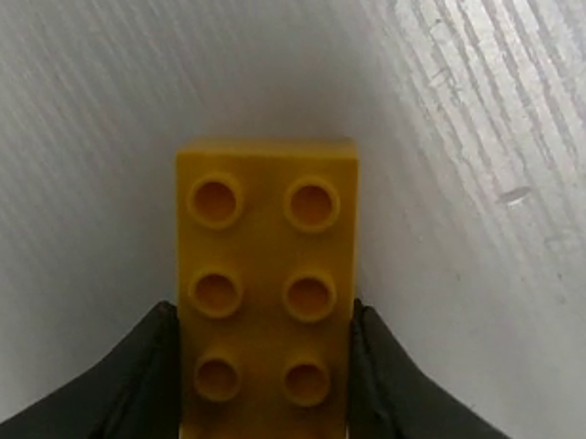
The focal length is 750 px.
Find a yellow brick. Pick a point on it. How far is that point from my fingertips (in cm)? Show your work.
Where the fingertips would meet: at (269, 322), depth ≈ 14.9 cm
Yellow brick: at (265, 208), depth ≈ 12.4 cm
Ahead = object depth - fingertip depth = 12.4 - 14.9 = -2.5 cm
Right of the fingertips ≈ 0.0 cm
Down from the fingertips ≈ -2.2 cm
Distance = √(ahead² + right² + down²) = √((-2.5)² + 0.0² + (-2.2)²) = 3.3 cm
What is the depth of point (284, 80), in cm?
14.1
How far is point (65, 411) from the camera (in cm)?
9.1
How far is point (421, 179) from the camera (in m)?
0.144
